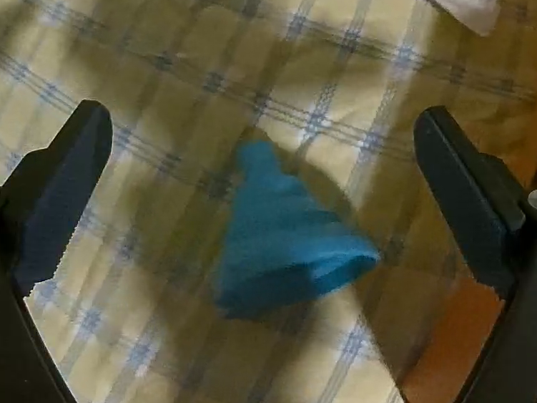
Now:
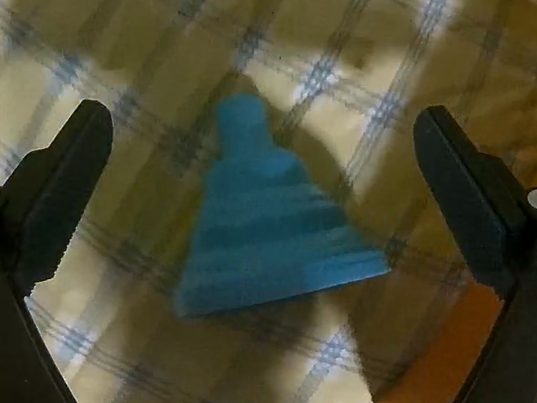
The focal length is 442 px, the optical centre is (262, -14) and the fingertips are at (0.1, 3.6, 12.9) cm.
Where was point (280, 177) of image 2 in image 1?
[285, 193]
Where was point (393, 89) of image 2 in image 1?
[376, 124]
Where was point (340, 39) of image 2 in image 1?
[329, 91]
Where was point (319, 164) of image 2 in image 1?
[322, 187]
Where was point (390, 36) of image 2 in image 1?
[369, 84]
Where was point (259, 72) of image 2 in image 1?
[269, 125]
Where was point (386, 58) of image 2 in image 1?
[367, 101]
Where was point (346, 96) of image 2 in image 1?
[338, 134]
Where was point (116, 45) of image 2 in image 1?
[158, 117]
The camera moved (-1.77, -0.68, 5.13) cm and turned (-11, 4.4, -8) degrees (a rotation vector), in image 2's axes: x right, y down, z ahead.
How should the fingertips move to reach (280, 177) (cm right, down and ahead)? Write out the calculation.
In image 1: (285, 193)
Lens distortion: too large to triangulate
Estimated depth: about 11.7 cm
Right of the camera: about 0.5 cm
Down from the camera: about 5.4 cm
From the fingertips = (right, down, depth) - fingertips = (0.5, 5.4, 11.7) - (0.1, 3.6, 12.9) = (0.4, 1.8, -1.2) cm
Between the fingers? maybe
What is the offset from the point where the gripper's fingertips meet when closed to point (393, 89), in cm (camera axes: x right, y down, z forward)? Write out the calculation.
In image 1: (376, 124)
Lens distortion: small
With the camera's turn undone = (376, 124) rotated by (11, -4.4, 8) degrees = (323, 45)
Shift in x = 323 - 393 = -70 px
Pixels from centre = 323 - 262 = 61 px
Depth = (focal length * move right - pixels from centre * move ahead) / shift = (442 * (-1.77) - 61 * 5.13) / (-70) = (-782.34 - 312.93) / (-70) = -1095.27 / (-70) = 15.6 cm
Right of the camera: about 4.9 cm
Down from the camera: about 3.9 cm
From the fingertips = (right, down, depth) - fingertips = (4.9, 3.9, 15.6) - (0.1, 3.6, 12.9) = (4.8, 0.3, 2.7) cm
Between the fingers? no
